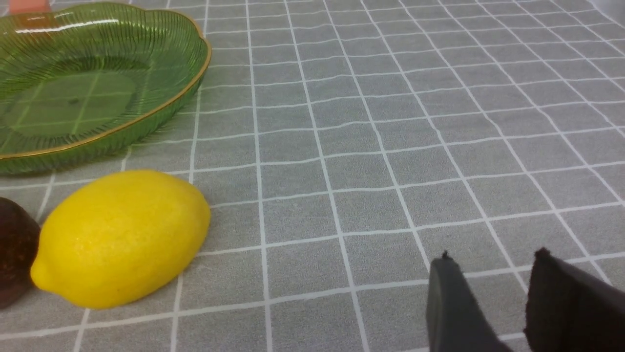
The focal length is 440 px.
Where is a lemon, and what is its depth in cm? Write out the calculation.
Position in the image: (124, 231)
Endpoints: (88, 184), (149, 293)
Size in the image = √((149 - 88)² + (293 - 184)²) = 125 px
True size ≈ 6.6 cm
Depth = focal length · true size / size in the image = 440 · 6.6 / 125 = 23.2 cm
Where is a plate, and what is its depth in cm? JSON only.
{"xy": [105, 61], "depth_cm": 43.8}
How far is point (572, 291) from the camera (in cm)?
9.8
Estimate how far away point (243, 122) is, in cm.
36.7
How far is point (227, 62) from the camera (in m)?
0.44
